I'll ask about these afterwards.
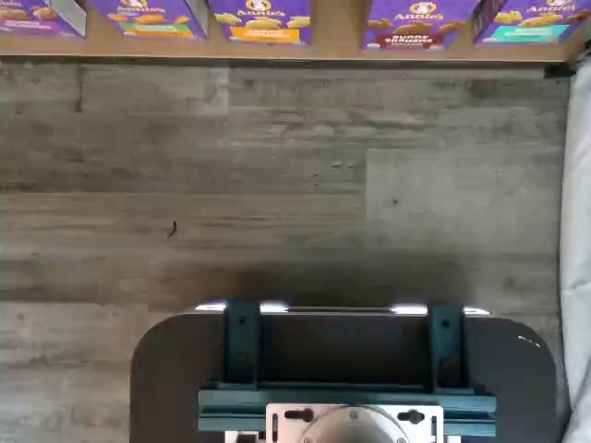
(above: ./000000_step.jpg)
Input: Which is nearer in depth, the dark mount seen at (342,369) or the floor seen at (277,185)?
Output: dark mount
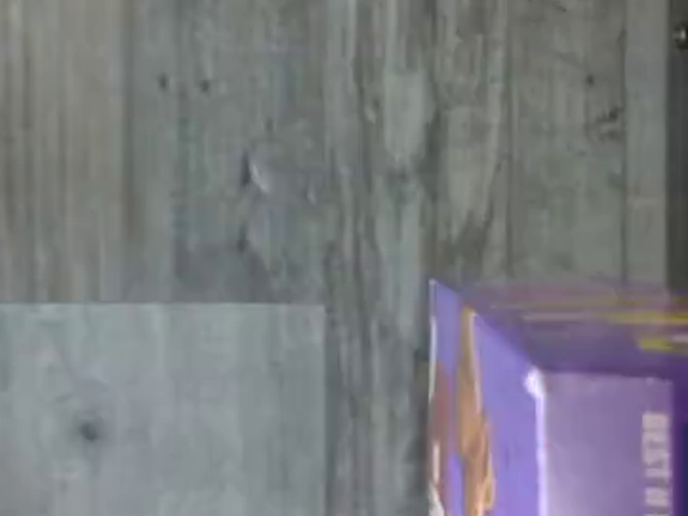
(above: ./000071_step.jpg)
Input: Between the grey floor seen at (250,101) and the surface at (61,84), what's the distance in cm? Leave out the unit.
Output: 7.6
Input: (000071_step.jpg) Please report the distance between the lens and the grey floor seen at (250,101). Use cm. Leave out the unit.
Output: 46.8
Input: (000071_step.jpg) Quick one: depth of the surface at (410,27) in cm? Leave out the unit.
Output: 46.4
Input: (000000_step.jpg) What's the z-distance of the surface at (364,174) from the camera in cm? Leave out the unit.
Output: 99.7
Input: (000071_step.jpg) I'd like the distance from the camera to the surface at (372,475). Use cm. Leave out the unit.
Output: 47.4
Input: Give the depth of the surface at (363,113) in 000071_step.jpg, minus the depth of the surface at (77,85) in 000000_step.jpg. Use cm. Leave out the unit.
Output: -53.9
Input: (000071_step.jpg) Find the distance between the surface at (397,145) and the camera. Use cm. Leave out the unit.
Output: 46.7
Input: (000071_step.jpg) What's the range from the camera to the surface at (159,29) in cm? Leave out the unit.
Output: 46.7
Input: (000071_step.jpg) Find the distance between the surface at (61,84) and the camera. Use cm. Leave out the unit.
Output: 47.0
